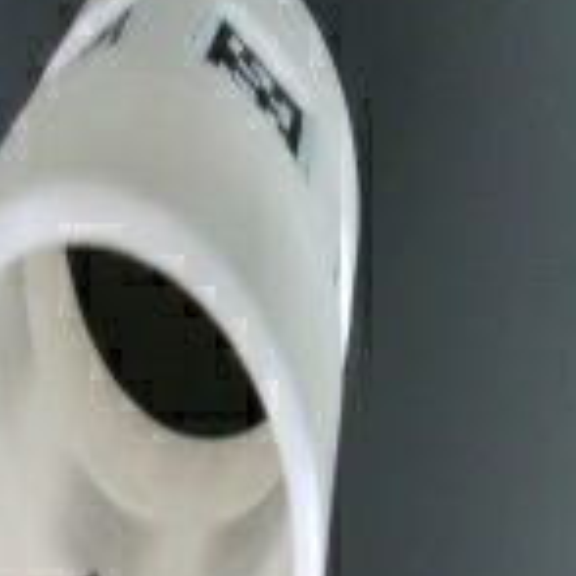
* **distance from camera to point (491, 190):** 0.181 metres.
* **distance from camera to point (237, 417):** 0.193 metres.
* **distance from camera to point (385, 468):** 0.198 metres.
